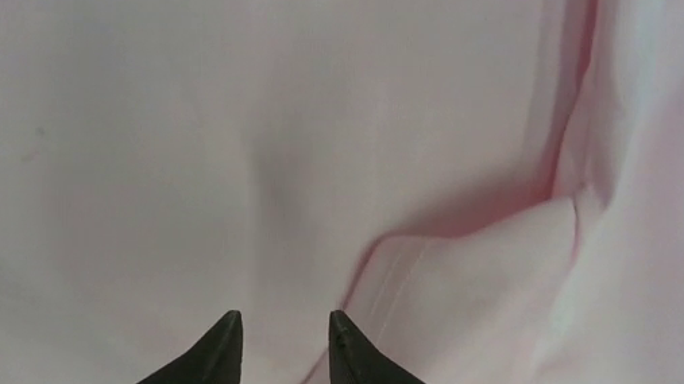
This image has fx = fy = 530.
I need the distance between the fingertips and the pink cloth seen at (443, 131).
a) 88 mm
b) 9 mm
c) 41 mm
d) 19 mm
a) 88 mm
